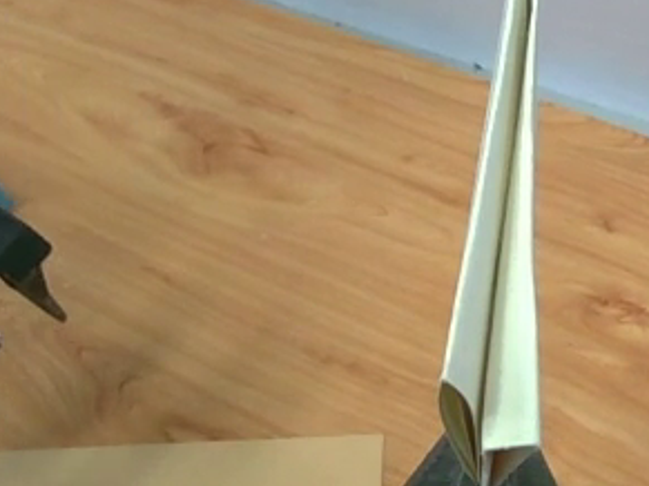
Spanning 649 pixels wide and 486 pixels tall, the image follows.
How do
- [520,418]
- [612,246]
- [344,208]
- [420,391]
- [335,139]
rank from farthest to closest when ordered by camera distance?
[335,139] > [344,208] > [612,246] > [420,391] > [520,418]

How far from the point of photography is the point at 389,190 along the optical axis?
0.659 meters

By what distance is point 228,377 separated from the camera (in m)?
0.579

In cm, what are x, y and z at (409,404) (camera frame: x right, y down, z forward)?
(4.9, 9.2, 54.1)

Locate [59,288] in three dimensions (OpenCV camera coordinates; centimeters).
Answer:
(-16.3, 3.1, 65.2)

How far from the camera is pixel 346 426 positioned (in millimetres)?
540

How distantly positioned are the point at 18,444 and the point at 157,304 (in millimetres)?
114

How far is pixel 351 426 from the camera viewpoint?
54.0 cm

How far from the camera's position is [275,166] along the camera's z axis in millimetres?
694

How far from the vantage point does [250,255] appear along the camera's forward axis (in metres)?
0.641

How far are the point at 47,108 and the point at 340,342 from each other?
1.081 ft

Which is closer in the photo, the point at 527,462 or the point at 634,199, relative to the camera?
the point at 527,462

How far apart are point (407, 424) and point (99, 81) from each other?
40.0 cm

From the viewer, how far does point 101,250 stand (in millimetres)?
669

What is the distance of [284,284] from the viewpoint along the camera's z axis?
62.0 centimetres

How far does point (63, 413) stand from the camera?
1.916 ft

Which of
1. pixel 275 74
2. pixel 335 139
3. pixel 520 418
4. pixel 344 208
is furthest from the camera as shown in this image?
pixel 275 74

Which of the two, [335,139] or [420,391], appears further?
[335,139]

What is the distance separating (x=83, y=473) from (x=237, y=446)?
3.31 inches

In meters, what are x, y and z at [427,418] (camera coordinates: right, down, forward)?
(0.058, 0.098, 0.533)

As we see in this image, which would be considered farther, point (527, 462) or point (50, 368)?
point (50, 368)

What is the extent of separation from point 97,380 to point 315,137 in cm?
23.1

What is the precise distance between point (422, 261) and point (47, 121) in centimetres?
32.0
